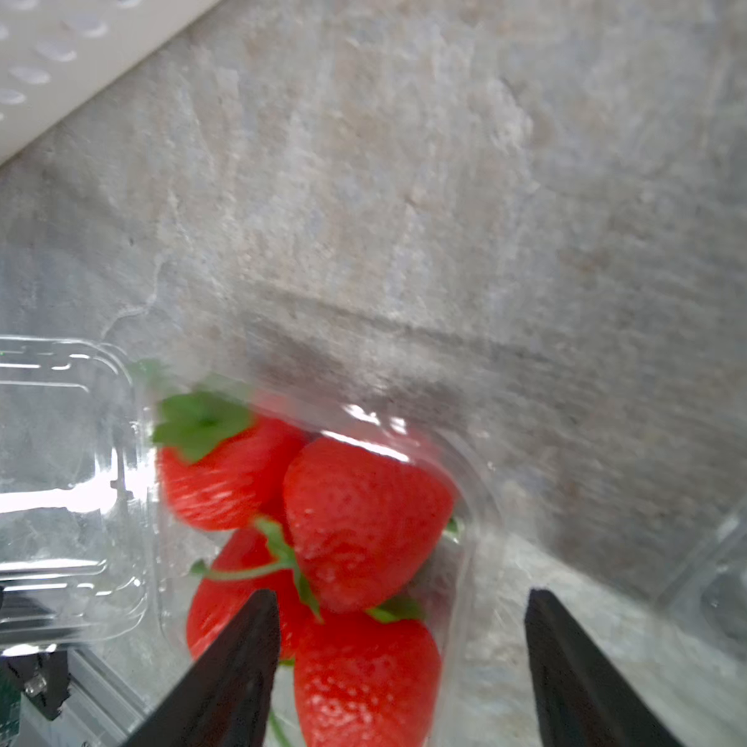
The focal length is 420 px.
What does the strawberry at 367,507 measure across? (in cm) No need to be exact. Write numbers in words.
Four centimetres.

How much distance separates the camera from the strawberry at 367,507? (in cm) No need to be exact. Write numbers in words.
Ten centimetres.

